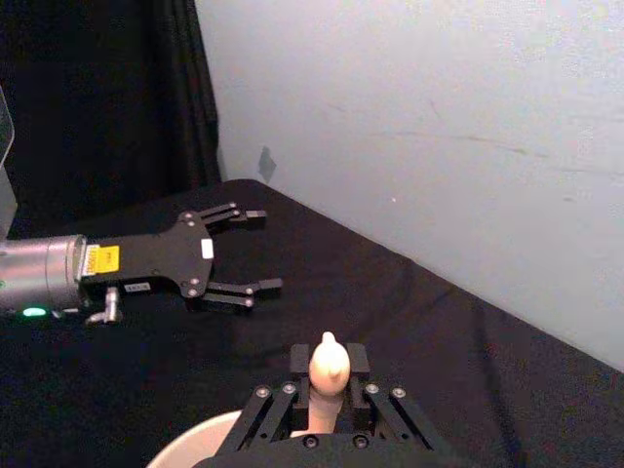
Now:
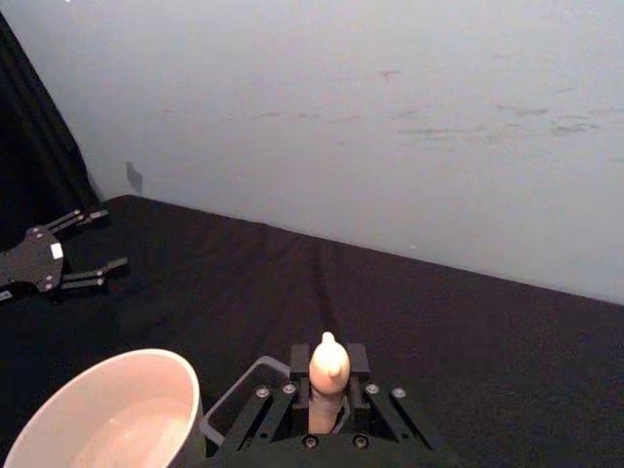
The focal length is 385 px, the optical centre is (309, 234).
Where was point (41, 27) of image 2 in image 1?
out of view
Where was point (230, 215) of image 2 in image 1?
[366, 235]
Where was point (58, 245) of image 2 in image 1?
[209, 241]
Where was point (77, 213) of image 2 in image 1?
[233, 206]
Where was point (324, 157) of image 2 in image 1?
[529, 208]
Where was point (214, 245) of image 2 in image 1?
[348, 267]
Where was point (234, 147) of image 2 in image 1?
[403, 165]
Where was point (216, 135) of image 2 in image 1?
[385, 145]
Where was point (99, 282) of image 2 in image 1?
[248, 303]
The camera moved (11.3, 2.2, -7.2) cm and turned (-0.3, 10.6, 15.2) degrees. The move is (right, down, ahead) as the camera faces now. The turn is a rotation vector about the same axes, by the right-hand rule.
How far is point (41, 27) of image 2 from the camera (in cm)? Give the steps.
Match in image 1: out of view, so can't triangulate
Depth by eye ≈ 71.1 cm
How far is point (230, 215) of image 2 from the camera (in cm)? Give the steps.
Match in image 1: (366, 235)
Lens distortion: small
Corrected for the turn = (366, 235) rotated by (0.3, -10.6, -15.2) degrees = (293, 228)
Shift in x = 293 - 230 = 63 px
Pixels from centre = 293 - 309 = -16 px
Depth = (focal length * move right - pixels from centre * move ahead) / shift = (385 * 11.3 - (-16) * (-7.2)) / 63 = (4350.5 - 115.2) / 63 = 4235.3 / 63 = 67.2 cm
